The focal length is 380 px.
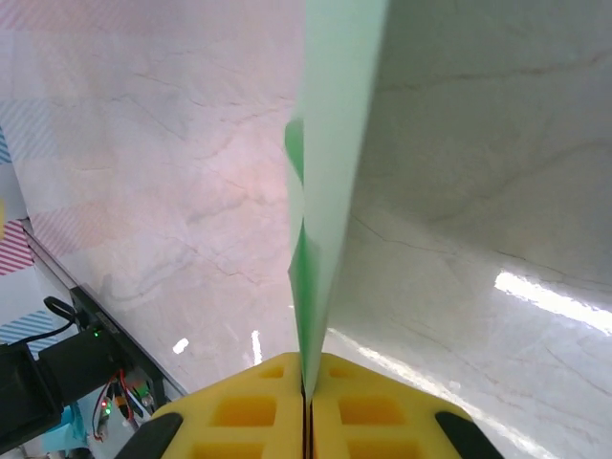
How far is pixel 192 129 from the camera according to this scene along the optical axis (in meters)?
0.193

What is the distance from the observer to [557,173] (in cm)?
9.3

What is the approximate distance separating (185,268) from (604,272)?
21.7 cm

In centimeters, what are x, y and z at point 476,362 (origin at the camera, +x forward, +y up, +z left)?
(12.4, -4.4, -5.8)

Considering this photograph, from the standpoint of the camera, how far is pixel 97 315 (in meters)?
0.414

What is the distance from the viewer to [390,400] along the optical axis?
0.068 meters

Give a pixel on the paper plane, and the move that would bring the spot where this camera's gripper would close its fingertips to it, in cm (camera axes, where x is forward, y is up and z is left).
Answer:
[335,143], offset (4.4, 6.7, -1.1)

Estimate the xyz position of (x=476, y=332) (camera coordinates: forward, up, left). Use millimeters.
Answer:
(121, -33, -57)

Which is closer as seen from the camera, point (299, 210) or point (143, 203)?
point (299, 210)

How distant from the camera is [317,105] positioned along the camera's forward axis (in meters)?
0.137

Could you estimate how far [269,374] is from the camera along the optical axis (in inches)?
3.07

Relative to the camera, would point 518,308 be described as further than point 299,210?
No

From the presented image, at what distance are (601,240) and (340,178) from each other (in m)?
0.079

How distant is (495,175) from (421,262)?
3.8 cm

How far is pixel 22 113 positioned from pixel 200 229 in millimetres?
320

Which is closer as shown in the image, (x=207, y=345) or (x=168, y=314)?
(x=207, y=345)

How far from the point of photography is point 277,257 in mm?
178

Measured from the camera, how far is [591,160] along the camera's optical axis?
0.287 ft
